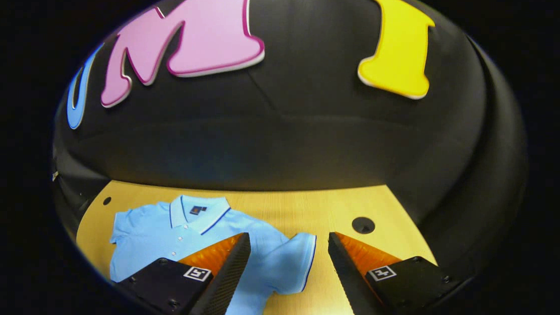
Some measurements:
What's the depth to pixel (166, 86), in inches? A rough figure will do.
8 in.

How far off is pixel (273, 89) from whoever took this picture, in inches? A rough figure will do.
9 in.

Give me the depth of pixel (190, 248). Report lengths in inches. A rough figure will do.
9 in.

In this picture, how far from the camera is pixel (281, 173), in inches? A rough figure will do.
14 in.

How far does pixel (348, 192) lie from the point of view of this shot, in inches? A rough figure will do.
16 in.

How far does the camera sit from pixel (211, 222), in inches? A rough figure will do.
12 in.

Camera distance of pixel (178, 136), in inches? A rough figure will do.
11 in.

